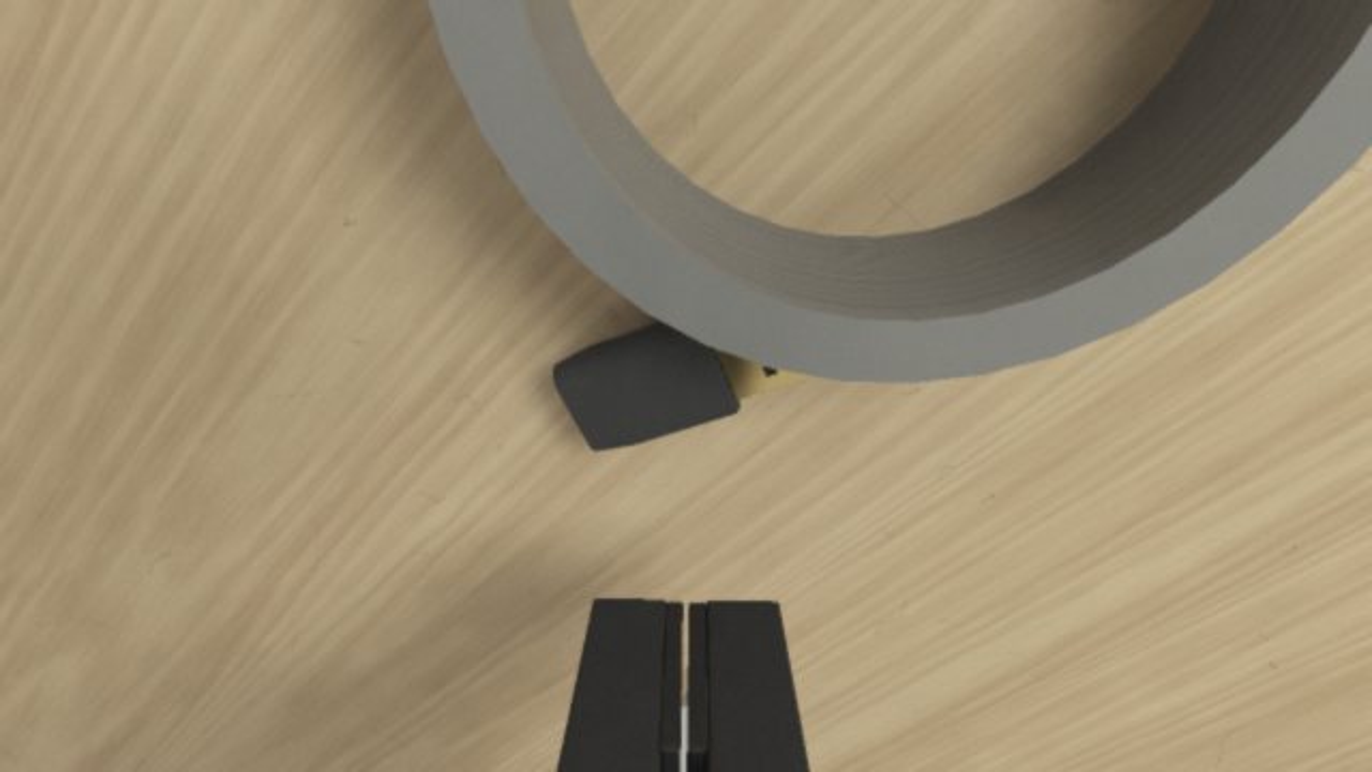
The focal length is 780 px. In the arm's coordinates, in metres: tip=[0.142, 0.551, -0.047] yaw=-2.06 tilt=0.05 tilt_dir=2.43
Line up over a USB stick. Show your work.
USB stick: pixel (657, 384)
Where the gripper would land: (690, 478)
Offset right in the image: about -0.005 m
Offset up in the image: about 0.024 m
Image right, in the arm's axes = (cos(yaw), sin(yaw)) = (cos(-2.06), sin(-2.06)) = (-0.470, -0.883)
Image up, in the arm's axes = (-sin(yaw), cos(yaw)) = (0.883, -0.470)
Move = offset right * image right + offset up * image up = -0.005 * (-0.470, -0.883) + 0.024 * (0.883, -0.470) = (0.024, -0.007) m
New position = tip + move = (0.142, 0.551) + (0.024, -0.007) = (0.166, 0.544) m
Length of the move = sqrt(0.024^2 + (-0.007)^2) = 0.025 m
Lined up before moving (within 0.02 m)? 0.025 >= 0.02, so no
